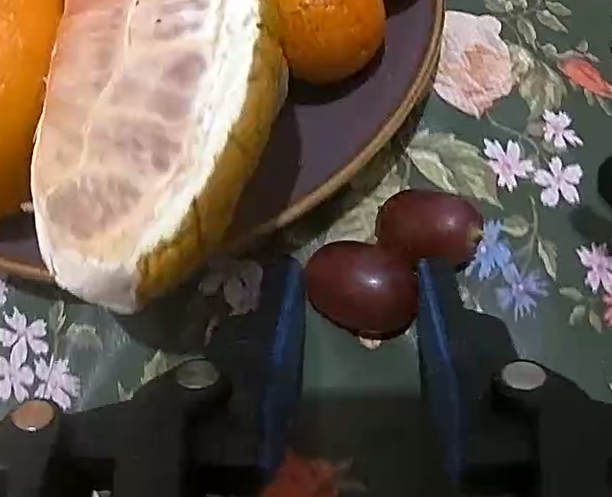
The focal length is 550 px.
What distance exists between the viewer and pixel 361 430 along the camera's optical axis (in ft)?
0.389

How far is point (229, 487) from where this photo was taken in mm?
77

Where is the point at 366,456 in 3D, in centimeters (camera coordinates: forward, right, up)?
(11.6, 1.2, -4.7)

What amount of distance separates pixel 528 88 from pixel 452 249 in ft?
0.220

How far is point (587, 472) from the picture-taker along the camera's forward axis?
61mm

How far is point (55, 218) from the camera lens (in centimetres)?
9.3

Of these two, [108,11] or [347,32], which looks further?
[347,32]

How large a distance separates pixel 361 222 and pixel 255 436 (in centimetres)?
7.3

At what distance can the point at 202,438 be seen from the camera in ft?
0.256

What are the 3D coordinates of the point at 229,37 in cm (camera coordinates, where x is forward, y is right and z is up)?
(8.9, -1.4, 3.6)

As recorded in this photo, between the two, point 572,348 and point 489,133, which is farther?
point 489,133

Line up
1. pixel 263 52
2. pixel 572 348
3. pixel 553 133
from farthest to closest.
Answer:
pixel 553 133 → pixel 572 348 → pixel 263 52

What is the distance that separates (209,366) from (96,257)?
0.085 feet

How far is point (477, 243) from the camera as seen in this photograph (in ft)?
0.414

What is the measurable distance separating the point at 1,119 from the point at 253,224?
0.059m

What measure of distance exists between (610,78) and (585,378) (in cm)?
10.6

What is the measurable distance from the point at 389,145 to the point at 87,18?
0.086 metres

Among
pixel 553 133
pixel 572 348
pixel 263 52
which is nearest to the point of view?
pixel 263 52

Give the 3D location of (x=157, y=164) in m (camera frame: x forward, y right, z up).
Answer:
(0.089, -0.025, 0.013)

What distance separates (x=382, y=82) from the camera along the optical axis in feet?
0.459

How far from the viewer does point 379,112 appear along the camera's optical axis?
5.24 inches

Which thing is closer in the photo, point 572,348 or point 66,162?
point 66,162

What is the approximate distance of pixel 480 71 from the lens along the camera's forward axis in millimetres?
155
